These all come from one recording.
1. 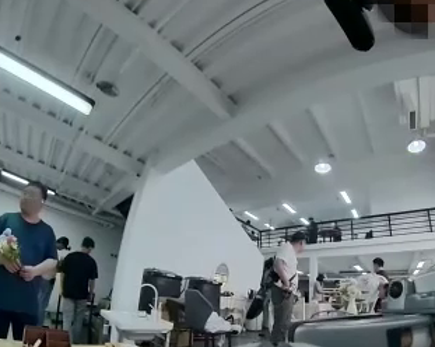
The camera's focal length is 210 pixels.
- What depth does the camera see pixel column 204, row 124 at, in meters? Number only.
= 2.40
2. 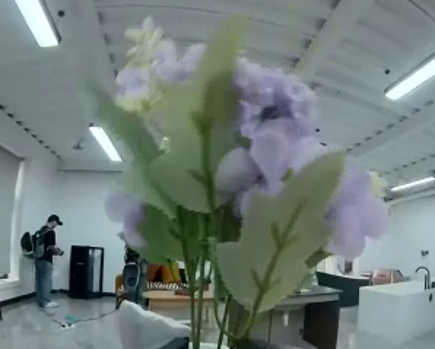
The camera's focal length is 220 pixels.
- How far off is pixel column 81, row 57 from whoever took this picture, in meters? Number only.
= 2.03
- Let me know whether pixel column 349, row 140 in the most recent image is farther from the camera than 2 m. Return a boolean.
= True
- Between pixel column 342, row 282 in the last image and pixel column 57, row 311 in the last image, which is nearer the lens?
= pixel column 57, row 311 in the last image
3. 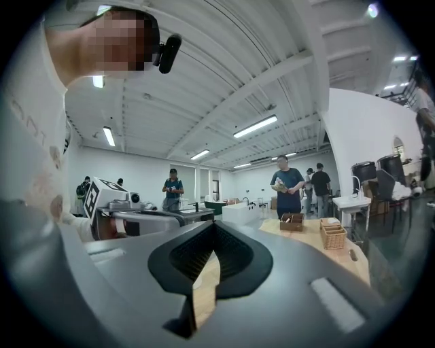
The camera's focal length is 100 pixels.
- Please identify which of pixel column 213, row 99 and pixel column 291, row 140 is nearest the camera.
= pixel column 213, row 99
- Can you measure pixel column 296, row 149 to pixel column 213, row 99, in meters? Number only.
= 4.41
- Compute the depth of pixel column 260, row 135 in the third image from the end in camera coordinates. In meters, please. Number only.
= 7.10
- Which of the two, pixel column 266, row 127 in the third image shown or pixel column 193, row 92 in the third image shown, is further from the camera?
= pixel column 266, row 127 in the third image shown
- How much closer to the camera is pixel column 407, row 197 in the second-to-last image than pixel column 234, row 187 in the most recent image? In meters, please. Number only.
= 1.98
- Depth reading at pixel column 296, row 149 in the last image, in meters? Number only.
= 4.02
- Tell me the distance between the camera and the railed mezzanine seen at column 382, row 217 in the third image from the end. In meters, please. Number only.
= 5.36
